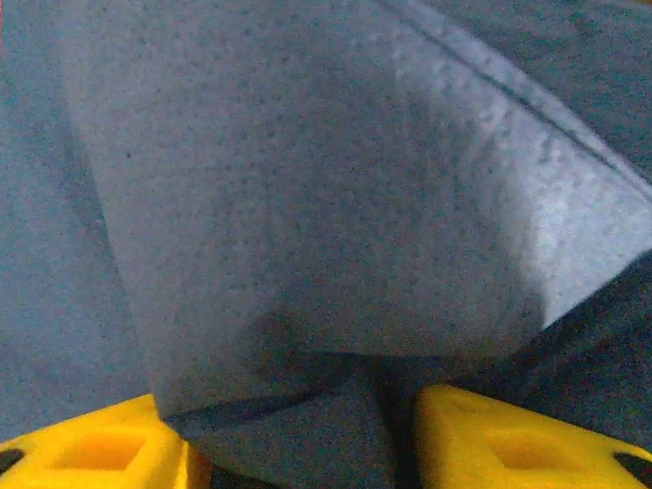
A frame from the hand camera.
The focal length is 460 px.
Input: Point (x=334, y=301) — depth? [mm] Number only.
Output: 74
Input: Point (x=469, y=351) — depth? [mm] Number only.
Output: 79
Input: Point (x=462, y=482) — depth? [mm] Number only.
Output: 68
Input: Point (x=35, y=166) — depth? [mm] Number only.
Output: 101
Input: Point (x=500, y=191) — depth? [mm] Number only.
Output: 72
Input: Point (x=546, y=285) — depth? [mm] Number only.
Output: 77
